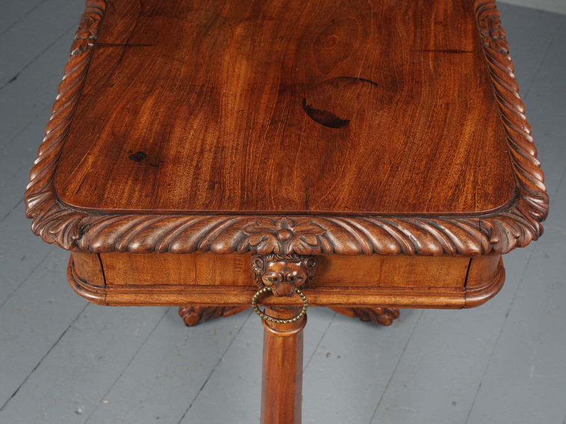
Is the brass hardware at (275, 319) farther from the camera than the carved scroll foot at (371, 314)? No
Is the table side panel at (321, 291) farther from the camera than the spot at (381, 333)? No
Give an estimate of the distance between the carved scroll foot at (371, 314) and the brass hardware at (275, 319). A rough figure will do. 46 cm
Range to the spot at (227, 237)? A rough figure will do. 119 cm
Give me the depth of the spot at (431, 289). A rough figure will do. 127 cm
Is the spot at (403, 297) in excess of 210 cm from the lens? No
